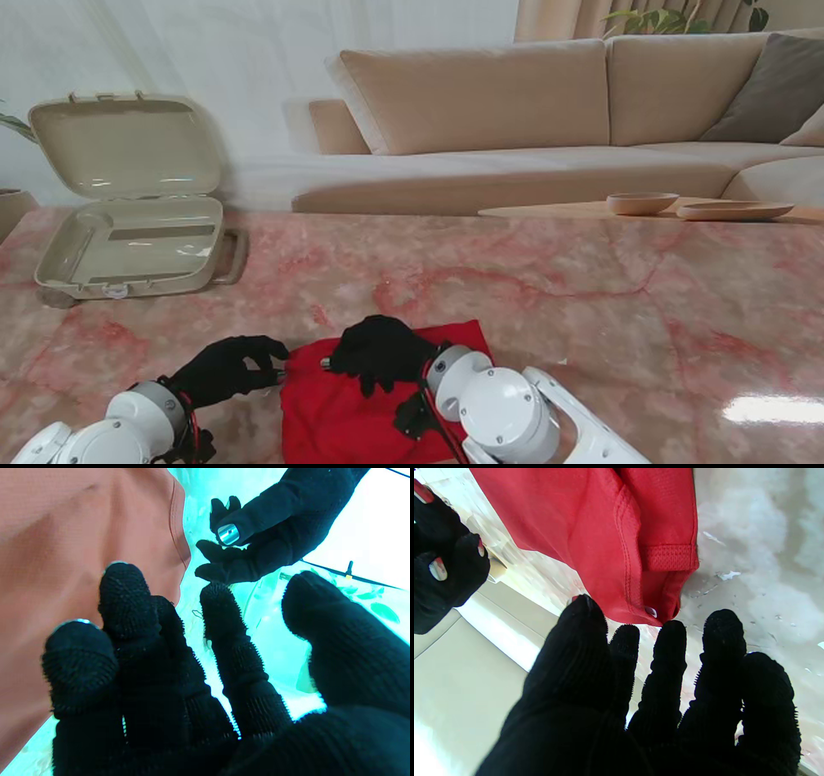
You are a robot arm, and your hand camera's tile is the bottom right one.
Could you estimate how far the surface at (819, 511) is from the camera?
87 mm
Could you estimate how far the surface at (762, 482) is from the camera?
95 mm
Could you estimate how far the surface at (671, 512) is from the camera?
124 mm
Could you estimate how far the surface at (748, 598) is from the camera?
138 mm
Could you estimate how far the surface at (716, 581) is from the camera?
147 mm
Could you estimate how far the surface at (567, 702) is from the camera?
62 mm
